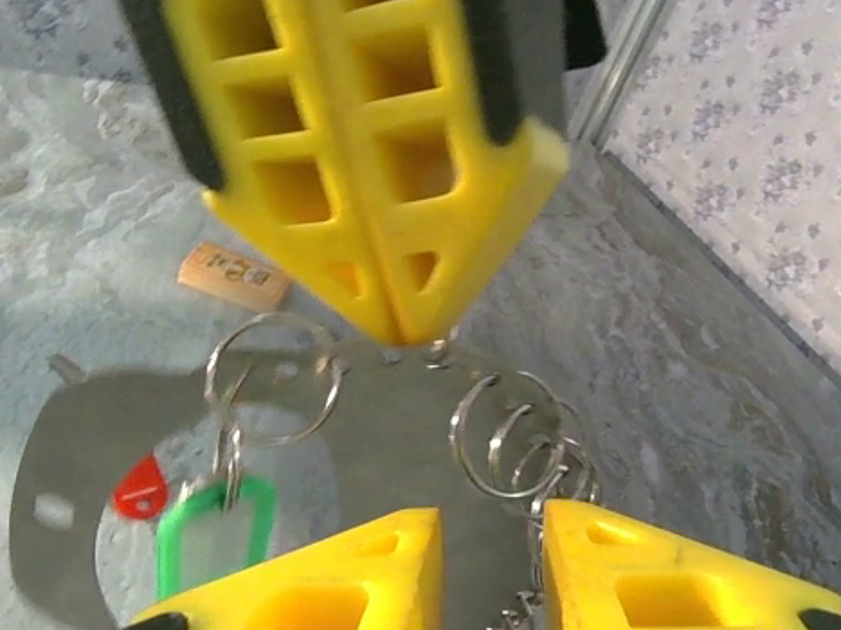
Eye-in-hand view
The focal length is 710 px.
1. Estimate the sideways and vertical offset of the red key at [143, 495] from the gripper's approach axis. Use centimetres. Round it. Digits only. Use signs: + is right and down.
-15, 14
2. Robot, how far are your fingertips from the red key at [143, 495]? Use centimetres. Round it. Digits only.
26
